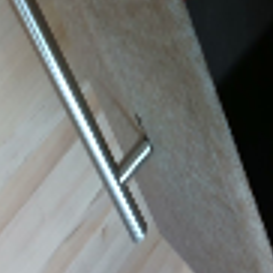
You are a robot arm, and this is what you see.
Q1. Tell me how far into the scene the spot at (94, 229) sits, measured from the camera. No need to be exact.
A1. 0.57 meters.

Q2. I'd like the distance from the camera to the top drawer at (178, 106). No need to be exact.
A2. 0.15 meters.

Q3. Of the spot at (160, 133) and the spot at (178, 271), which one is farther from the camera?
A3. The spot at (178, 271).

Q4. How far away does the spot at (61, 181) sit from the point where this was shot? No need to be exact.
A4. 0.54 meters.

